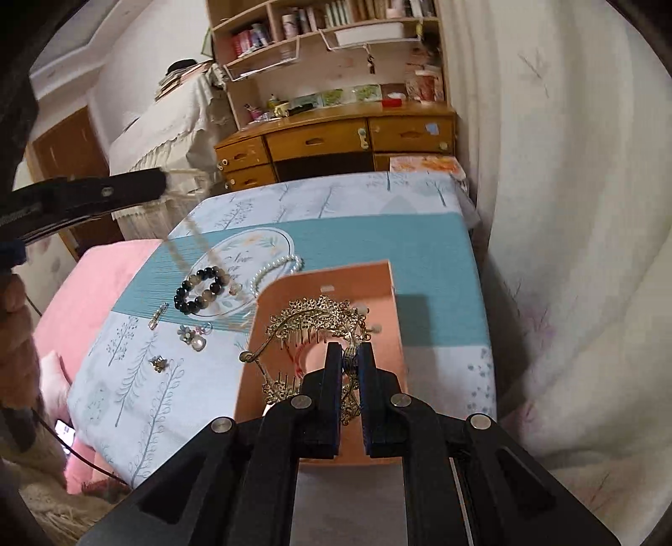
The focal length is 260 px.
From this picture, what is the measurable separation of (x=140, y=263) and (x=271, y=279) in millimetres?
815

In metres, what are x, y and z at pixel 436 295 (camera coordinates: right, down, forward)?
(0.098, 0.007, 0.273)

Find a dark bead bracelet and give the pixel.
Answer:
(200, 290)

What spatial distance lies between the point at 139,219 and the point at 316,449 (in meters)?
2.307

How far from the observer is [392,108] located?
900 mm

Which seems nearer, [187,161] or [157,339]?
[157,339]

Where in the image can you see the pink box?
[387, 286]

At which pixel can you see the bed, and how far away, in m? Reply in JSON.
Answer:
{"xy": [420, 235], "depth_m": 0.351}

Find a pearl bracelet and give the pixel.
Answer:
(275, 269)

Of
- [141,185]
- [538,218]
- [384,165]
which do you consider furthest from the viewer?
[384,165]

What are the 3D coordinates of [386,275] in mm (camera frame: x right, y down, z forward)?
(39, -13, 258)

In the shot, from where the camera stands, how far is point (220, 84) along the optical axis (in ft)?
3.261

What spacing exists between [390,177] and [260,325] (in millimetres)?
421

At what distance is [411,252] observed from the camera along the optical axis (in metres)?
0.329

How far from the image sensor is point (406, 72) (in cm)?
101.2

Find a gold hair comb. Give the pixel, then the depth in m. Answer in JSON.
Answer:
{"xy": [313, 321], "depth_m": 0.143}

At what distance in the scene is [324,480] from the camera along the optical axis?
162mm

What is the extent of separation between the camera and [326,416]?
2.90 inches

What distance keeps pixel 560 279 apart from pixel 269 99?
1784 millimetres

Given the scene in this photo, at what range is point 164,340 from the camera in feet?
0.971

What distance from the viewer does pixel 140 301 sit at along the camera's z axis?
377mm

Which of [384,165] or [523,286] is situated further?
[384,165]
